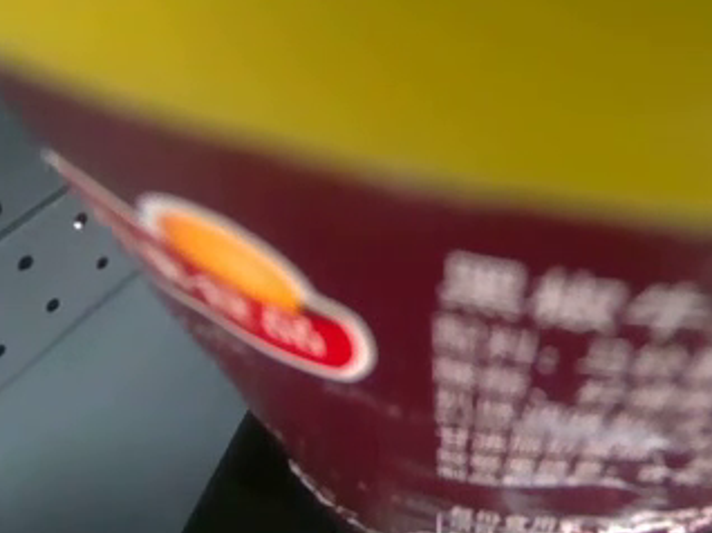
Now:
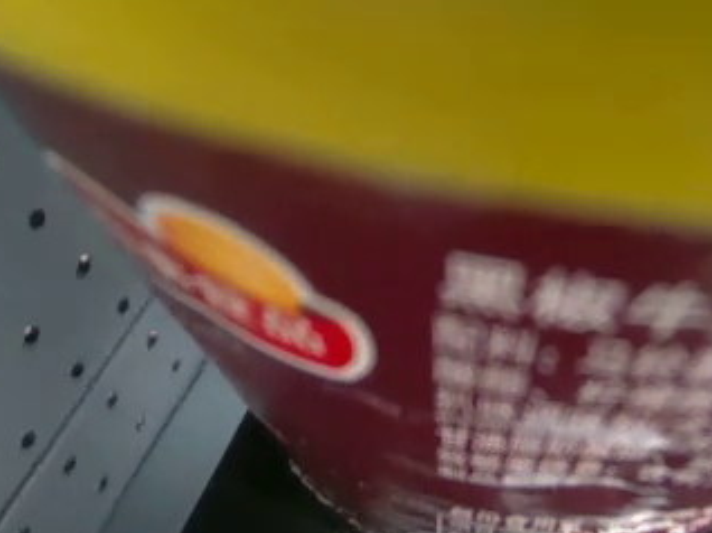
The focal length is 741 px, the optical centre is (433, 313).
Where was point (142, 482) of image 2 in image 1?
[89, 321]
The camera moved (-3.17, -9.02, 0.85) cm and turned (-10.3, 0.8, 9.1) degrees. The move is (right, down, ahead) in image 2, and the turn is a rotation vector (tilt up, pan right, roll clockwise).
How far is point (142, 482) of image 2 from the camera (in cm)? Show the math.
Same point in image 1: (89, 321)
Lens distortion: small
Without the rotation = (89, 321) rotated by (10.3, -0.8, -9.1) degrees = (69, 243)
Disparity in y = 243 - 482 = -239 px
Pixels from centre = 243 - 313 = -70 px
Depth = (focal length * move down - pixels from centre * move ahead) / disparity = (741 * (-9.02) - (-70) * 0.85) / (-239) = (-6683.82 - (-59.5)) / (-239) = -6624.32 / (-239) = 27.7 cm
